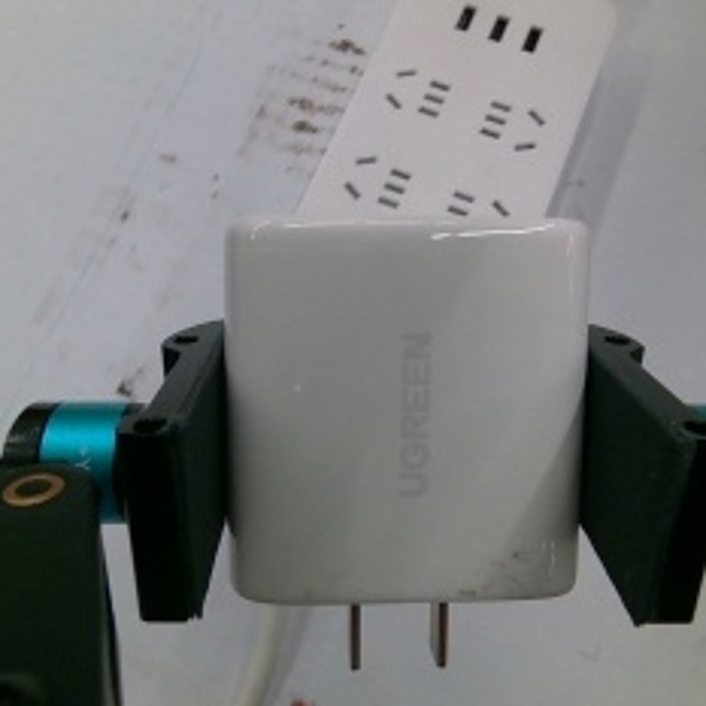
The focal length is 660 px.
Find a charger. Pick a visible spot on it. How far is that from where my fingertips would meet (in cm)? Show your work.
Where the fingertips would meet: pixel (392, 407), depth ~ 11.4 cm
Charger: pixel (404, 322), depth ~ 8.9 cm
Ahead = object depth - fingertip depth = 8.9 - 11.4 = -2.5 cm
Right of the fingertips ~ 0.0 cm
Down from the fingertips ~ -1.3 cm
Straight-line distance = sqrt(ahead**2 + right**2 + down**2) = sqrt((-2.5)**2 + 0.0**2 + (-1.3)**2) = 2.8 cm
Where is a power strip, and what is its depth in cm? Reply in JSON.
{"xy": [449, 143], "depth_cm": 25.0}
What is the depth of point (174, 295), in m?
0.269
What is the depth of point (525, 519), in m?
0.092
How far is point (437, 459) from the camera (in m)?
0.091
